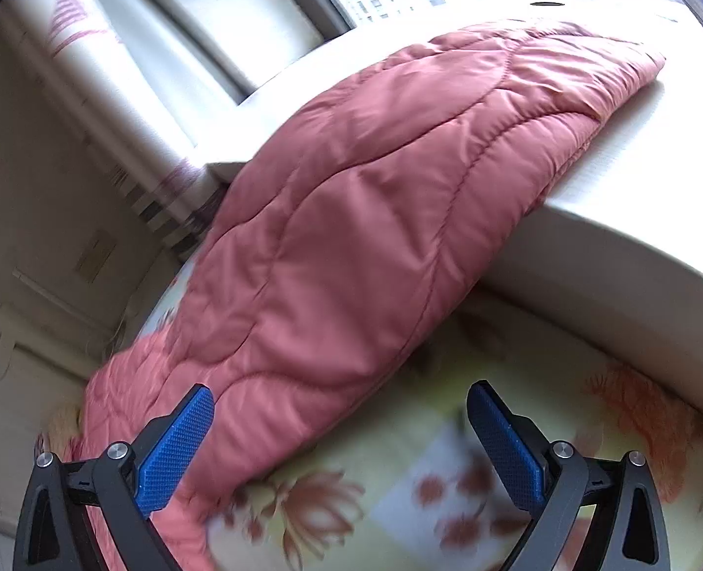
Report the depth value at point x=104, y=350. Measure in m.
about 0.772 meters

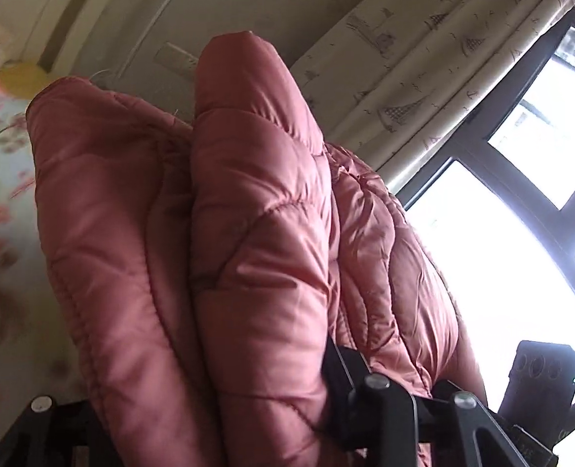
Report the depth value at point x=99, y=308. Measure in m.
about 0.058 meters

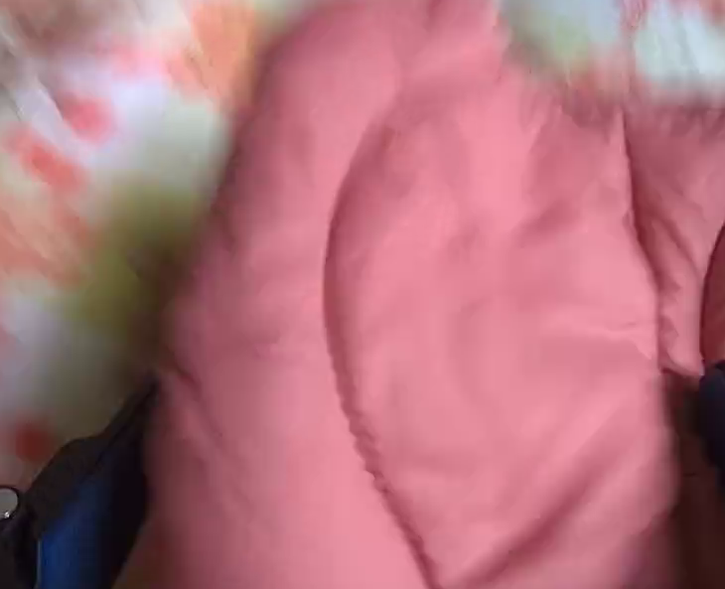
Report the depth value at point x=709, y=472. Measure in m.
about 0.089 meters

